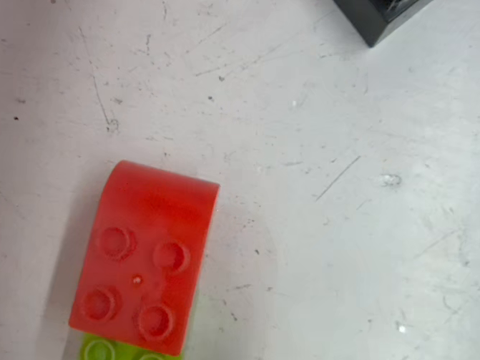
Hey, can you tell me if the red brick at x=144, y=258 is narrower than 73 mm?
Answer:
yes
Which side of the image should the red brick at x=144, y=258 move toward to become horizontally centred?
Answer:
right
